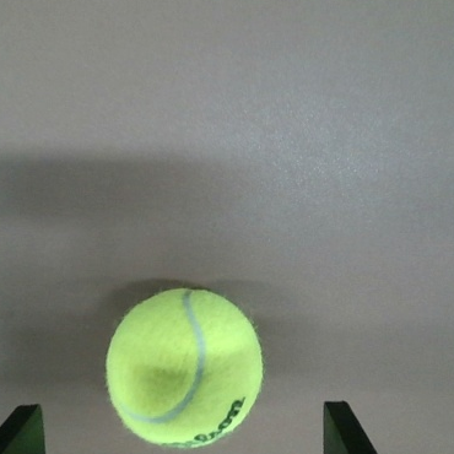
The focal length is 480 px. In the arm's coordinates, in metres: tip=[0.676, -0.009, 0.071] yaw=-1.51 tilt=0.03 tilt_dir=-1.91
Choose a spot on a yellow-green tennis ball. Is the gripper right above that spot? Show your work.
Yellow-green tennis ball: at (183, 360)
Spot straight below the gripper: (185, 384)
Error right in the image ~ -0.001 m
Error up in the image ~ 0.008 m
Image right, in the arm's axes = (cos(yaw), sin(yaw)) = (cos(-1.51), sin(-1.51)) = (0.061, -0.998)
Image up, in the arm's axes = (-sin(yaw), cos(yaw)) = (0.998, 0.061)
Move = error right * image right + error up * image up = -0.001 * (0.061, -0.998) + 0.008 * (0.998, 0.061) = (0.008, 0.001) m
Goal = tip + move = (0.676, -0.009) + (0.008, 0.001) = (0.684, -0.008) m
Distance to move = sqrt(0.008**2 + 0.001**2) = 0.008 m
Lined up (within 0.02 m)? 0.008 < 0.02, so yes
